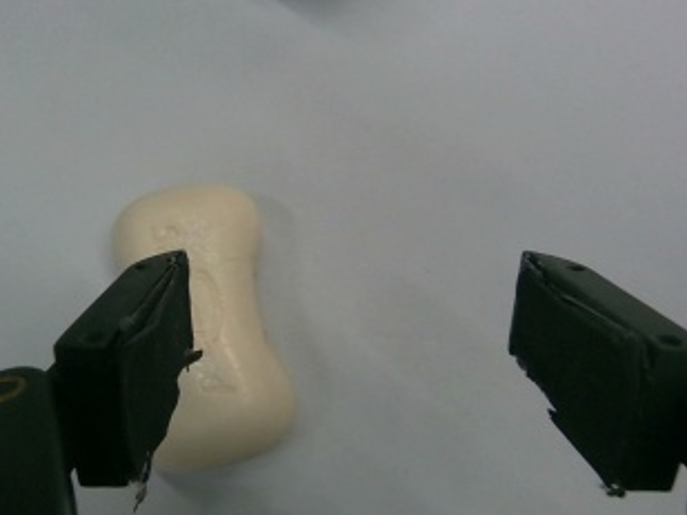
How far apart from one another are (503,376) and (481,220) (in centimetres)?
6.1

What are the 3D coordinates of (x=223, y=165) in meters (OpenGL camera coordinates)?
(-0.049, 0.038, -0.195)

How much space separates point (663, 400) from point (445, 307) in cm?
11.8

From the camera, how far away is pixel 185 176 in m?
0.192

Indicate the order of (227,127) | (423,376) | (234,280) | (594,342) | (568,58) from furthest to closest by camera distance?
(568,58) > (227,127) > (423,376) > (234,280) > (594,342)

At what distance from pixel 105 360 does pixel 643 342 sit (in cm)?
7.4

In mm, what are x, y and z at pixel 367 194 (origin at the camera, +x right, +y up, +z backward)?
(10, 26, -197)

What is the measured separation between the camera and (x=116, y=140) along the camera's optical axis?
0.636 feet

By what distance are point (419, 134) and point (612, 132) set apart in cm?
8.5

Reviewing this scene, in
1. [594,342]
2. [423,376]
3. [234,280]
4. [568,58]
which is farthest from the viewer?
[568,58]

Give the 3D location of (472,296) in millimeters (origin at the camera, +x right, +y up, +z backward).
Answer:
(49, -15, -189)

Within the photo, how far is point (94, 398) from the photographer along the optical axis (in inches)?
2.52

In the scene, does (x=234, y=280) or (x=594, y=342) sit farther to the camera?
(x=234, y=280)

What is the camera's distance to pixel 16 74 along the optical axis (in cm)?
19.8

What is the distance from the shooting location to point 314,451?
0.168 metres

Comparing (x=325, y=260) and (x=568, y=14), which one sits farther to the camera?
(x=568, y=14)

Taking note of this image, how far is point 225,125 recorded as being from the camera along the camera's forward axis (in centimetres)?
20.0

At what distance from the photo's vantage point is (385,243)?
192mm

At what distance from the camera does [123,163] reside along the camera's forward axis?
0.191 meters

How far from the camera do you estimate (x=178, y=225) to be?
0.152 meters

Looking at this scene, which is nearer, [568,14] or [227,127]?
[227,127]

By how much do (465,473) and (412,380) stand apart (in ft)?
0.118

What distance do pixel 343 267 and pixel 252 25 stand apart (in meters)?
0.121
